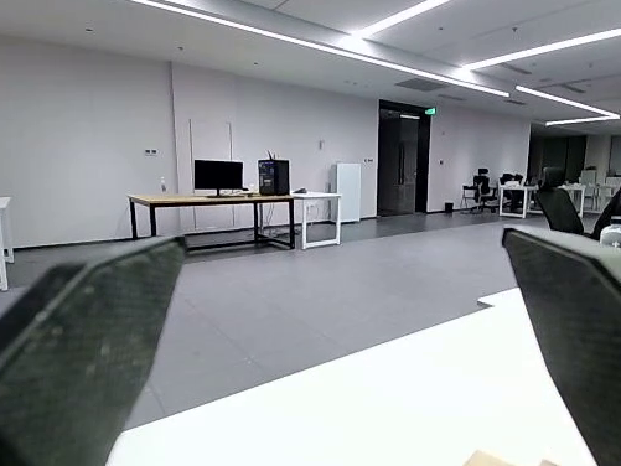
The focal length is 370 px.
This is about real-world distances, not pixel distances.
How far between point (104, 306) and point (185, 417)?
1.545 feet

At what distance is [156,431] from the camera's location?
44.4cm

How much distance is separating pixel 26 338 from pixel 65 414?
14 millimetres

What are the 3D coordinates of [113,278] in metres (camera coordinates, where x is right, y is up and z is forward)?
(-0.035, -0.008, 0.067)

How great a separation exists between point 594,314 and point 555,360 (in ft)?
0.055

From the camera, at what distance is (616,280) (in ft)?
0.198

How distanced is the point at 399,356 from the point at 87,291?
0.627m

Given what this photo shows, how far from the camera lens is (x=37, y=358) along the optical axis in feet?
0.175

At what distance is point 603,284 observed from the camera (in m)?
0.062

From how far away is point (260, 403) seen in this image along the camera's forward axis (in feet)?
1.631

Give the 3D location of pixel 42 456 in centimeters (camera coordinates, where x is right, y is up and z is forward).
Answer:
(-3.7, -3.1, 5.3)

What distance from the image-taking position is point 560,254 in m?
0.072

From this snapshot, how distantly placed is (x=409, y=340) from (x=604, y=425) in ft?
2.143

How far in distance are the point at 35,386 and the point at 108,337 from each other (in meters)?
0.014

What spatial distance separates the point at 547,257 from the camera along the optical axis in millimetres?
76

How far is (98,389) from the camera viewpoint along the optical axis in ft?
0.209

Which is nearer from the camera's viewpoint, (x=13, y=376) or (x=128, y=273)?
(x=13, y=376)

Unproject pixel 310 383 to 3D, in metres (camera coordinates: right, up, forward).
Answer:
(0.000, -0.216, 0.542)

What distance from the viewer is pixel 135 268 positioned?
0.074 metres
